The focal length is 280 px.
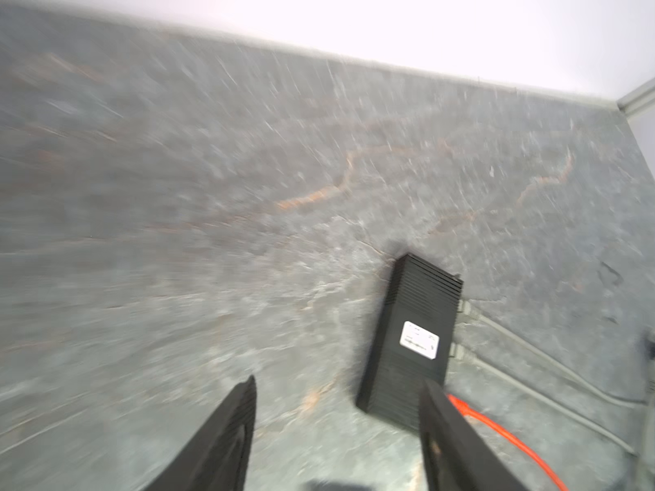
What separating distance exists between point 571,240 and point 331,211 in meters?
0.36

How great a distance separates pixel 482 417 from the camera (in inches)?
10.82

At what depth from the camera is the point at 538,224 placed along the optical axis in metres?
0.38

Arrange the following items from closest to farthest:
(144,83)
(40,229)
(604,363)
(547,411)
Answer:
1. (40,229)
2. (144,83)
3. (547,411)
4. (604,363)

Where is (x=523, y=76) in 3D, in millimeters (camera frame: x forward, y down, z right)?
(458, -267, 331)

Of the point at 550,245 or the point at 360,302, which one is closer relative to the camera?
the point at 360,302

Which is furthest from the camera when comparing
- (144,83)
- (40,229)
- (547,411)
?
(547,411)

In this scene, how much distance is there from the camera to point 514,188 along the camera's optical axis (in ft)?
1.25

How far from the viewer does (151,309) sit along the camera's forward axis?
22.1 cm

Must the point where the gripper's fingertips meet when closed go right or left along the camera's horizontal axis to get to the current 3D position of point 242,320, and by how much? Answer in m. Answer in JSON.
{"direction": "left", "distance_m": 0.072}

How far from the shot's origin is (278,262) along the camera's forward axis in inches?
10.21

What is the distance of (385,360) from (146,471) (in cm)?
18.8

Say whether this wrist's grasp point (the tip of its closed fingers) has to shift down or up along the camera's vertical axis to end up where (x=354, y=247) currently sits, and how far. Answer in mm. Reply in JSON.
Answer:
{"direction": "up", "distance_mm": 48}

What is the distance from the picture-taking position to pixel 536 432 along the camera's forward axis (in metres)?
0.29

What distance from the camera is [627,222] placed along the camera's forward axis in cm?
44.0

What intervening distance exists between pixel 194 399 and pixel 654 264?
0.66 m

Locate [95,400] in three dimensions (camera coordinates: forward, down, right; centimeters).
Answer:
(19.7, 10.1, -16.2)

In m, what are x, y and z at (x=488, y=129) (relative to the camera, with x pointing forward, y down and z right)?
(0.400, -0.159, 0.237)

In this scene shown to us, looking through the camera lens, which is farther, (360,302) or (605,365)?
(605,365)

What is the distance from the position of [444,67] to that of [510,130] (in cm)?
13.4

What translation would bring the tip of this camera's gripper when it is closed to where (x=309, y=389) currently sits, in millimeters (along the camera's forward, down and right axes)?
(143, 65, -15)

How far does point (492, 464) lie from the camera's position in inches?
2.42

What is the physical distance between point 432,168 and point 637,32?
0.42m

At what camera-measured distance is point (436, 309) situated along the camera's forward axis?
0.26 m

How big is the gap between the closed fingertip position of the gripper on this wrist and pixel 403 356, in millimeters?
167

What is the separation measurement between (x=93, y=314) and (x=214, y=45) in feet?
0.91

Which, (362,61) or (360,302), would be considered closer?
(360,302)
